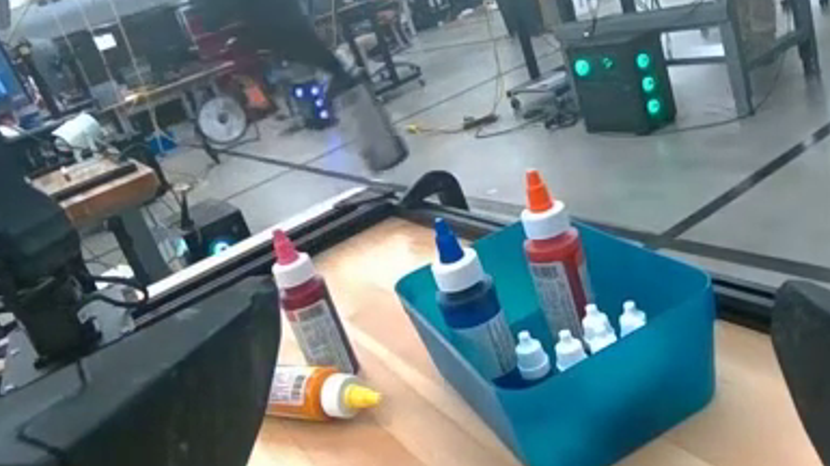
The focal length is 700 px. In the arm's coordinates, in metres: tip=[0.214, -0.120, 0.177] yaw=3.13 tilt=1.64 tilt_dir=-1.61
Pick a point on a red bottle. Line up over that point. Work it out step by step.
Red bottle: at (555, 253)
Spot straight below the gripper: below the image
Error right in the image ≈ 0.014 m
Error up in the image ≈ 0.264 m
Image right, in the arm's axes = (cos(yaw), sin(yaw)) = (cos(3.13), sin(3.13)) = (-1.000, 0.012)
Image up, in the arm's axes = (-sin(yaw), cos(yaw)) = (-0.012, -1.000)
Move = error right × image right + error up × image up = 0.014 × (-1.000, 0.012) + 0.264 × (-0.012, -1.000) = (-0.017, -0.264) m
Goal = tip + move = (0.214, -0.120) + (-0.017, -0.264) = (0.197, -0.384) m
Distance to move = √((-0.017)² + (-0.264)²) = 0.265 m
Already lined up (within 0.02 m)? 0.265 ≥ 0.02, so no
